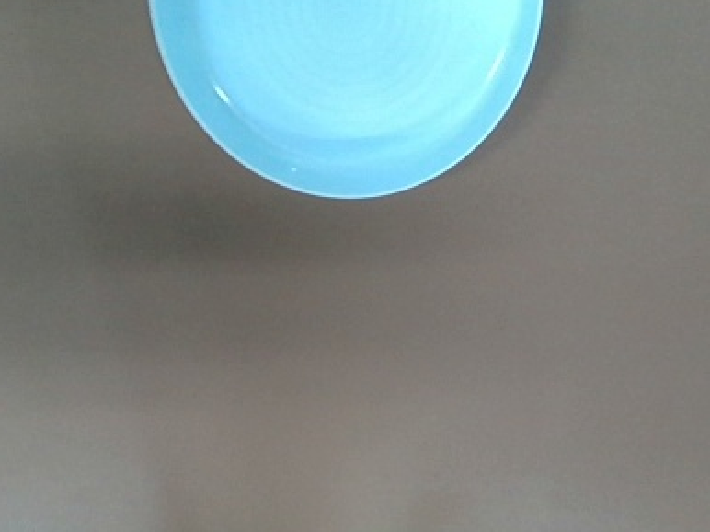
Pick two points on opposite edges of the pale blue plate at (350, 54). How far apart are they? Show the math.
Actual size ~ 18.0 cm
Edge pixels: (164, 57), (530, 57)
Size in the image = 530 - 164 = 366 px
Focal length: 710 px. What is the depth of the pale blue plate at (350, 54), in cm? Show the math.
Distance from the camera = focal length * actual size / size in the image = 710 * 18.0 / 366 = 34.9 cm
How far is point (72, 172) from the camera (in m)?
0.403
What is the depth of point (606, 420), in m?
0.478
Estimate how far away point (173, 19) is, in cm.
34.6
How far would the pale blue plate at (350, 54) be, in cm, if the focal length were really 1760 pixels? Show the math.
Distance from the camera = focal length * actual size / size in the image = 1760 * 18.0 / 366 = 86.6 cm
